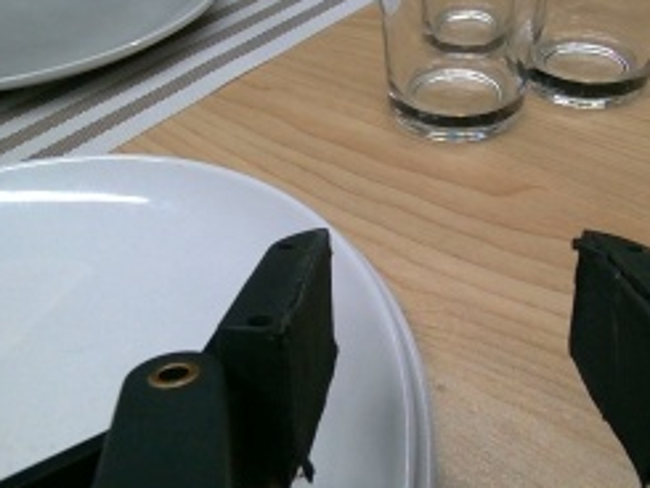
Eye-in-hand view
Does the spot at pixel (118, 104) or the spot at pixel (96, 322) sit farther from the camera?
The spot at pixel (118, 104).
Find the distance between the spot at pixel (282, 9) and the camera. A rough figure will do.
Estimated at 34 centimeters.
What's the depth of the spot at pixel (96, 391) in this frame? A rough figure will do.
I'd estimate 16 centimeters.
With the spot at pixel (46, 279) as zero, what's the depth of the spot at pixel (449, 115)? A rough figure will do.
Something like 3 centimeters.
